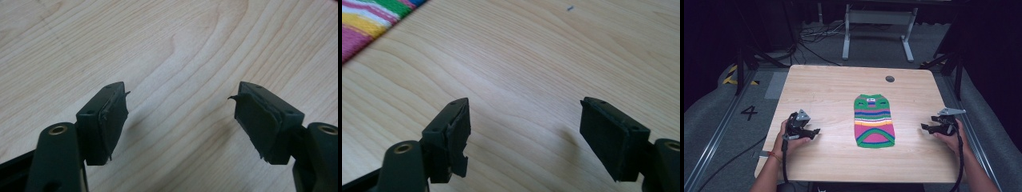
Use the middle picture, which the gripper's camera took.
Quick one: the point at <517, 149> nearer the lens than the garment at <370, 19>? Yes.
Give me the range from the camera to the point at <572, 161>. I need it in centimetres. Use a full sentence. Along the camera's viewing axis, the point at <572, 161> is 10.6 centimetres out.
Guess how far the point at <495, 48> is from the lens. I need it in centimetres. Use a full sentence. In this image, the depth of the point at <495, 48> is roughly 14.8 centimetres.
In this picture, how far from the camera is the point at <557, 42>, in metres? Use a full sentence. The camera is separated from the point at <557, 42> by 0.150 metres.
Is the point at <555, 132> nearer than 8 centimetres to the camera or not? No.
